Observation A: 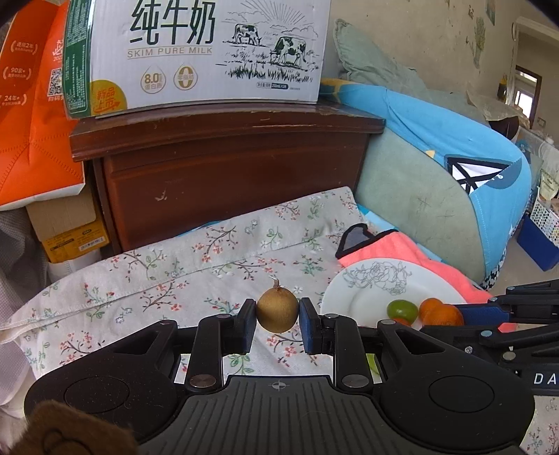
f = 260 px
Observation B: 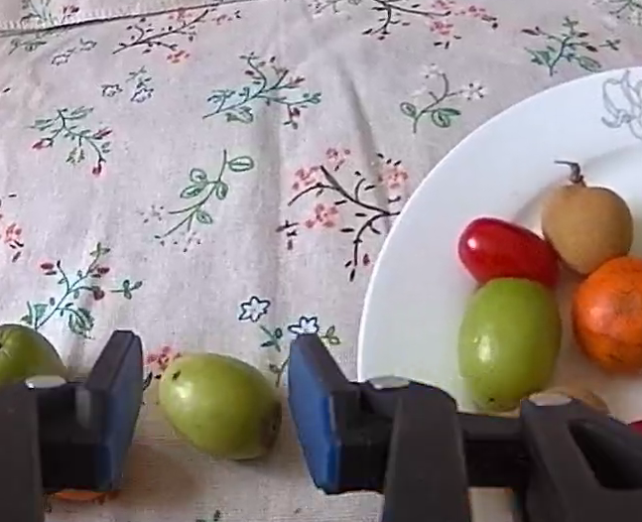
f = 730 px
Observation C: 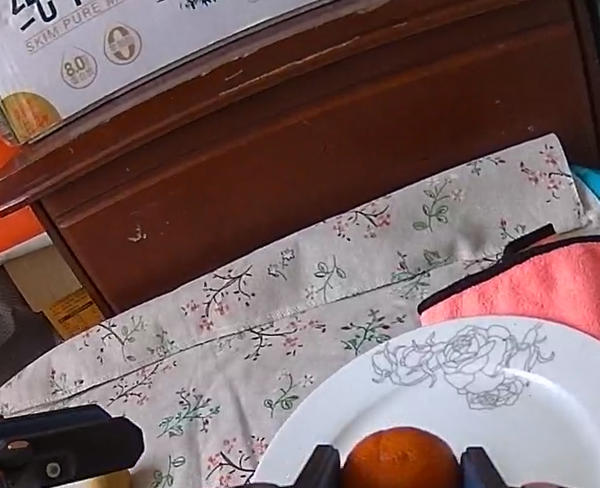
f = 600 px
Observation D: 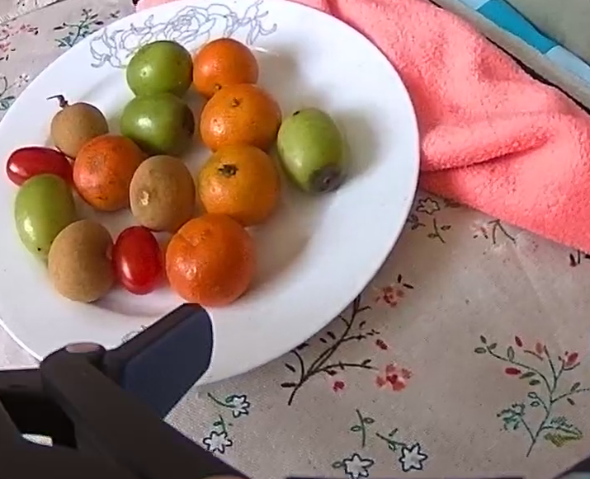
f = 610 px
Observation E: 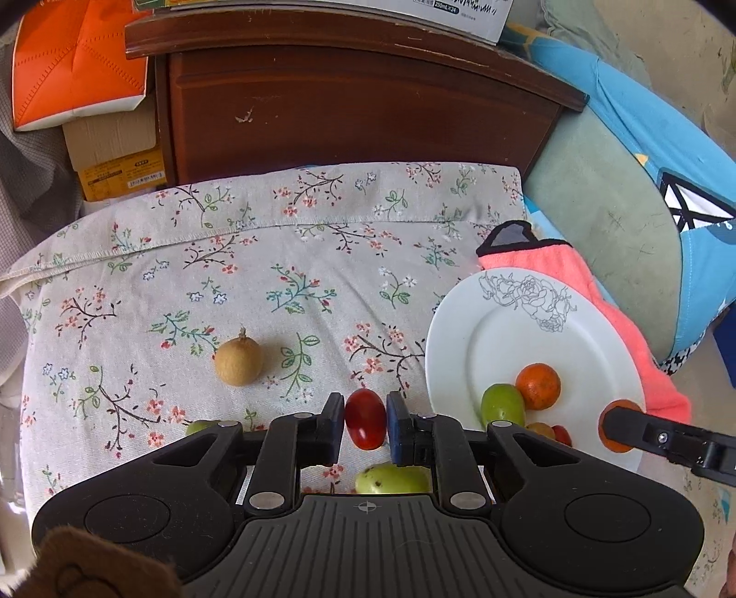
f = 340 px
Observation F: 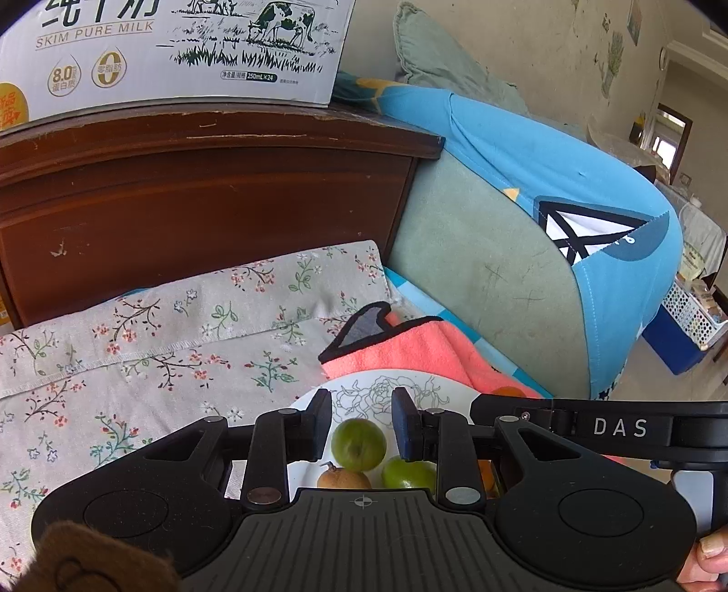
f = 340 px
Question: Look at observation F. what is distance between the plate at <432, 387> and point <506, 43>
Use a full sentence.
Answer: The estimated distance from point <506, 43> to the plate at <432, 387> is 43.4 in.

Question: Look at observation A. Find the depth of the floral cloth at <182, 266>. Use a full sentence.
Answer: Along the camera's viewing axis, the floral cloth at <182, 266> is 11.4 in out.

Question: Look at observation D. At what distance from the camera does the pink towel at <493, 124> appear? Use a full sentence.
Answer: The camera is separated from the pink towel at <493, 124> by 8.9 in.

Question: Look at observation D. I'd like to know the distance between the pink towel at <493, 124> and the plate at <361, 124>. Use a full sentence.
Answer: The vector from the pink towel at <493, 124> to the plate at <361, 124> has a length of 2.2 in.

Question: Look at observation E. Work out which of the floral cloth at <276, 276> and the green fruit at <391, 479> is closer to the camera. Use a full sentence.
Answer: Checking the floral cloth at <276, 276> against the green fruit at <391, 479>, the one with less depth is the green fruit.

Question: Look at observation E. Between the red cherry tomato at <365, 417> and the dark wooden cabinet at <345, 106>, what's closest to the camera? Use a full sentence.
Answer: Of the two, the red cherry tomato at <365, 417> and the dark wooden cabinet at <345, 106>, the one nearest the camera is the red cherry tomato.

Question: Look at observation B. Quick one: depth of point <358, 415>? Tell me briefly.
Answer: The photo places point <358, 415> at a depth of 4.1 in.

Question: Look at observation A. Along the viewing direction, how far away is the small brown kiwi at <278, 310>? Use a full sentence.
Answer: From the lens, the small brown kiwi at <278, 310> is about 5.6 in away.

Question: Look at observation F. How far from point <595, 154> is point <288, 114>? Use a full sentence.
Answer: A string stretched from point <288, 114> to point <595, 154> would measure 10.9 in.

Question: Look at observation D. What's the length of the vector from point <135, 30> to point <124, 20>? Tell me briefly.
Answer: The Euclidean distance from point <135, 30> to point <124, 20> measures 0.4 in.

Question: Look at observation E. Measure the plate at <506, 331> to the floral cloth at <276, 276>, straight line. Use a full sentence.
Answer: The estimated distance from the floral cloth at <276, 276> to the plate at <506, 331> is 6.9 in.

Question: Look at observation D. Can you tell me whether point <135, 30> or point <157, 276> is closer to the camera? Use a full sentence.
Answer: Of point <135, 30> and point <157, 276>, nearest the camera position is point <157, 276>.

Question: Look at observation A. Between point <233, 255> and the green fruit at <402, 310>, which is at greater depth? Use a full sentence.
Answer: Given point <233, 255> and the green fruit at <402, 310>, the farther one from the lens is point <233, 255>.

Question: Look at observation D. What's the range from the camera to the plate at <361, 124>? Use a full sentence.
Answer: From where the picture was taken, the plate at <361, 124> is about 9.9 in away.

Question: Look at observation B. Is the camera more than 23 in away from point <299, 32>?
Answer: no

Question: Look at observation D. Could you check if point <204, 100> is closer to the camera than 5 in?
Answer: no

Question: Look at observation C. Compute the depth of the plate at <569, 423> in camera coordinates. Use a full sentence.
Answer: The distance between the camera and the plate at <569, 423> comes out to 9.6 in.

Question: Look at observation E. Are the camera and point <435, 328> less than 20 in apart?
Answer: yes

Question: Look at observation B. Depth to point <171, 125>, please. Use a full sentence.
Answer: From the look of it, point <171, 125> is 11.4 in from the camera.

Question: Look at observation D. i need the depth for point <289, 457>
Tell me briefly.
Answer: Point <289, 457> sits 7.9 in from the camera.

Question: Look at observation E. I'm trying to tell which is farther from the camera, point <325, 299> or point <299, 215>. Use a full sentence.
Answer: Of point <325, 299> and point <299, 215>, the one sitting further away is point <299, 215>.

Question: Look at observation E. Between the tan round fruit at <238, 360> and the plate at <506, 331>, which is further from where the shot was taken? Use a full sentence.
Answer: When the plate at <506, 331> and the tan round fruit at <238, 360> are compared by camera distance, the farther is the plate.

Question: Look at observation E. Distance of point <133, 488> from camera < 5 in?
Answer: yes

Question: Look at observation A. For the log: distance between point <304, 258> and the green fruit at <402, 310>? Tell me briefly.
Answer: Point <304, 258> and the green fruit at <402, 310> are 5.8 in apart.

